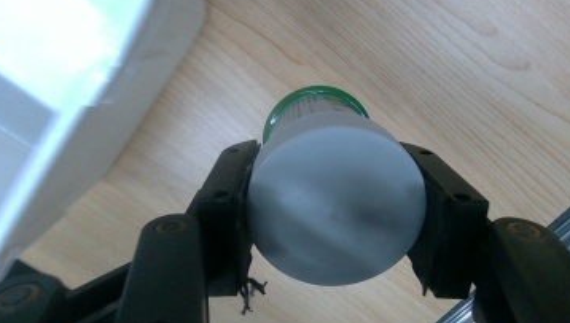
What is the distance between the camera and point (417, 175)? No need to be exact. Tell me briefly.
That's 8 cm.
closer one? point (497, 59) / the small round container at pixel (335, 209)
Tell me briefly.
It's the small round container at pixel (335, 209).
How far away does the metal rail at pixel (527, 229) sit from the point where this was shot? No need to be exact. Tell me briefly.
Maybe 7 cm.
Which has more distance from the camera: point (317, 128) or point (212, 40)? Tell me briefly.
Point (212, 40), by depth.
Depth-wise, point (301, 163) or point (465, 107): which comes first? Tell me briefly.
Point (301, 163) is in front.
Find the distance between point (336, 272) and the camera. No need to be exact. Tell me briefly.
Depth: 9 cm.
